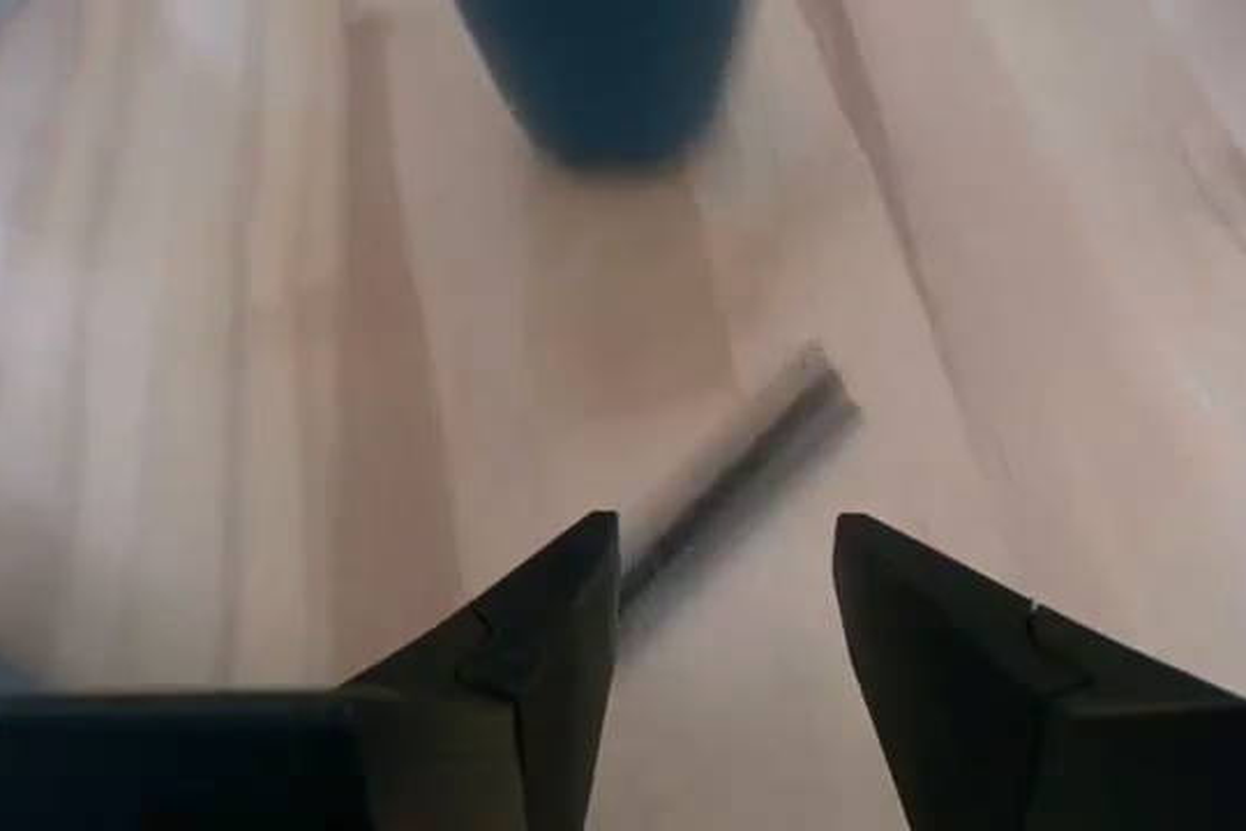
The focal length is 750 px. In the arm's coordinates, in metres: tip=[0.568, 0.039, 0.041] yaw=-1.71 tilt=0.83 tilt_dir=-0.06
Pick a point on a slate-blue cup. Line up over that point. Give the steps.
Slate-blue cup: at (608, 68)
Going straight down, the gripper lands at: (734, 615)
Gap right in the picture ≈ -0.023 m
Gap up in the picture ≈ 0.111 m
Picture right, in the arm's axes = (cos(yaw), sin(yaw)) = (cos(-1.71), sin(-1.71)) = (-0.139, -0.990)
Picture up, in the arm's axes = (-sin(yaw), cos(yaw)) = (0.990, -0.139)
Move = gap right × picture right + gap up × picture up = -0.023 × (-0.139, -0.990) + 0.111 × (0.990, -0.139) = (0.113, 0.007) m
Target = tip + move = (0.568, 0.039) + (0.113, 0.007) = (0.681, 0.046) m
Length of the move = √(0.113² + 0.007²) = 0.113 m
Lined up before moving (within 0.02 m)? 0.113 ≥ 0.02, so no
